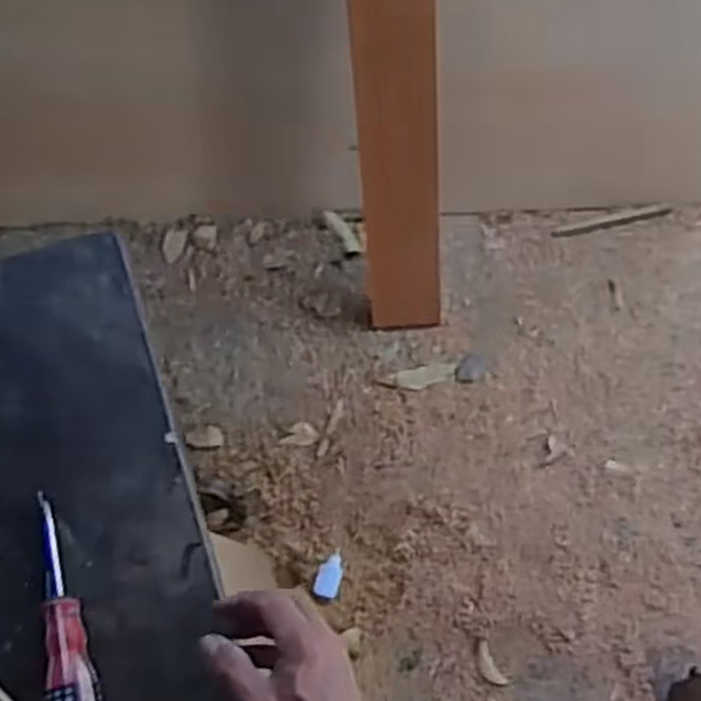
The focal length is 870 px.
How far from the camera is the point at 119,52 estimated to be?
5.918 ft

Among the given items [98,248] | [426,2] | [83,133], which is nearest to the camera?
[98,248]

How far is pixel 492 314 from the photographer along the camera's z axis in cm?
169.9

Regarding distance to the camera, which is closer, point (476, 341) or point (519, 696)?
point (519, 696)

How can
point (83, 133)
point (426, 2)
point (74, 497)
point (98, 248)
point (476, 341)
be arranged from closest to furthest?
1. point (74, 497)
2. point (98, 248)
3. point (426, 2)
4. point (476, 341)
5. point (83, 133)

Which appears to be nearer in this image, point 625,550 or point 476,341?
point 625,550

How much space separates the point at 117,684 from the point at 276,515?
3.211 feet

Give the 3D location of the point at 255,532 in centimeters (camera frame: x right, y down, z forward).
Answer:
(-17.3, 34.1, 156.9)

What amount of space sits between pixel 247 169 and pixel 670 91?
2.735 ft

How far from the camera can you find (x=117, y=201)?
1.88 meters

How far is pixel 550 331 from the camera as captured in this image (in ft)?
5.47

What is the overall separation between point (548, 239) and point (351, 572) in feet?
2.51

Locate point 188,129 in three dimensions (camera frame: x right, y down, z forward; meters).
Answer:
(-0.320, -0.425, 1.850)

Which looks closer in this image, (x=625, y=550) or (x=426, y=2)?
(x=426, y=2)

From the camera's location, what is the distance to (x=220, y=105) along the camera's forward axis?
1840 millimetres

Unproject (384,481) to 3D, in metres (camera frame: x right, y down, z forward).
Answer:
(0.064, 0.251, 1.592)

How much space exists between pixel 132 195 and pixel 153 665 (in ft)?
4.58

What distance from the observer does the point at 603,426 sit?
5.239 ft

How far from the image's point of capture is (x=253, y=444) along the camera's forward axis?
5.370 feet

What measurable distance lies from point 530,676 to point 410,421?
0.51 metres

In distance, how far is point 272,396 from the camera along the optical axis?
1665 mm

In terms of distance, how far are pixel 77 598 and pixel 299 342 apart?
109.2cm

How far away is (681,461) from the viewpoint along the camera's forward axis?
1.55 meters
